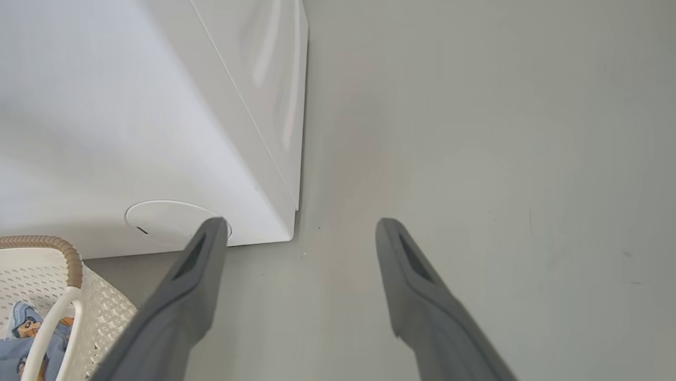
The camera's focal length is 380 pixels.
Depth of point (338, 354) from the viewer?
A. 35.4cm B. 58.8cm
A. 35.4cm
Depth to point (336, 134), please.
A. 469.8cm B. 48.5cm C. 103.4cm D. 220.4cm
B. 48.5cm
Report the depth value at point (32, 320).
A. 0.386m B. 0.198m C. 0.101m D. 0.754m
A. 0.386m
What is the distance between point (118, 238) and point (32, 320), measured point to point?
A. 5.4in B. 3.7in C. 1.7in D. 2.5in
A. 5.4in
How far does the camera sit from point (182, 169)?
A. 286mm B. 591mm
A. 286mm
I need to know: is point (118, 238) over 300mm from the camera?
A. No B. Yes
B. Yes
